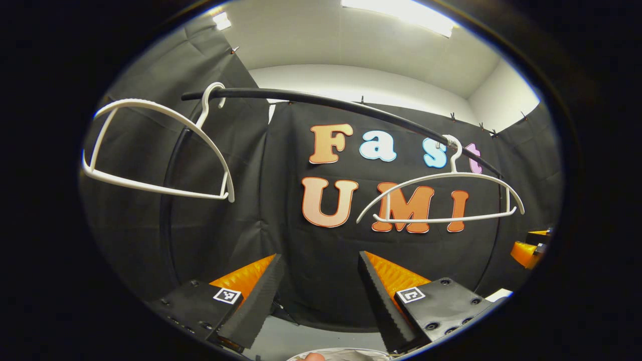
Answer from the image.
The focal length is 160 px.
How much farther from the viewer is pixel (308, 133) than pixel (413, 194)? Reply in plain English.
Answer:
Roughly 0.251 m farther from the camera.
The black rail at (341, 105) vs pixel (238, 131), which is nearer the lens? Reply in plain English.
Answer:
The black rail at (341, 105) is closer.
More than 0.4 m between the camera and pixel (379, 235)?
Answer:
yes
Estimate the camera's range to pixel (356, 182). Reply in plain English.
Answer:
The depth is 0.938 m.
Pixel (434, 185) and the black rail at (341, 105): distance? Reply in plain English.
Answer:
~0.926 m
Pixel (434, 185) is how far from the camera? Reply in plain English.
Answer:
It's about 0.825 m away.
i need the depth for pixel (334, 212)
Reply in plain English.
Answer:
About 0.923 m.
